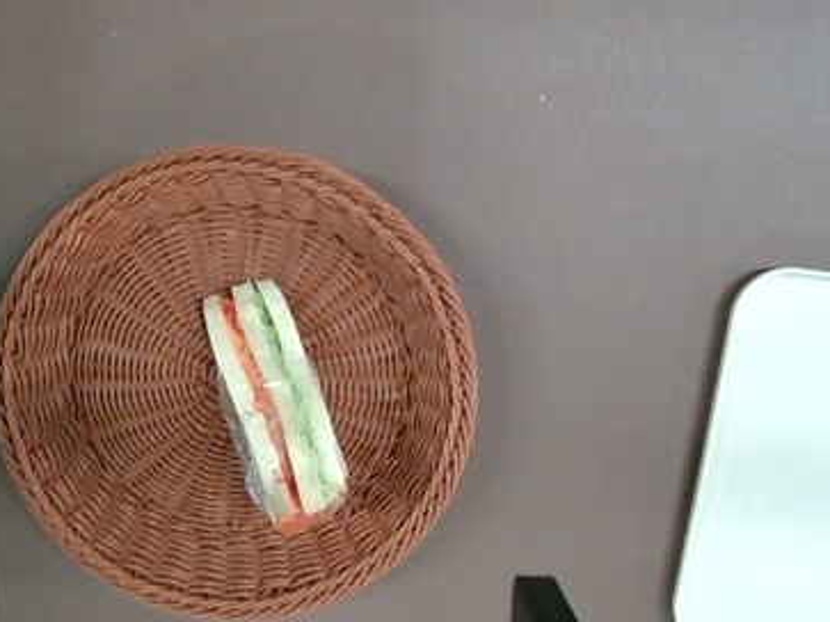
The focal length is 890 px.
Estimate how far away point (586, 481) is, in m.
0.588
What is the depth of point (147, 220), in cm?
54.8
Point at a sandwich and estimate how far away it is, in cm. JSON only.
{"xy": [275, 405], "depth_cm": 49.1}
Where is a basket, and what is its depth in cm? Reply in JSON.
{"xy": [101, 373], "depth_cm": 57.4}
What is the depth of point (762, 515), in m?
0.586
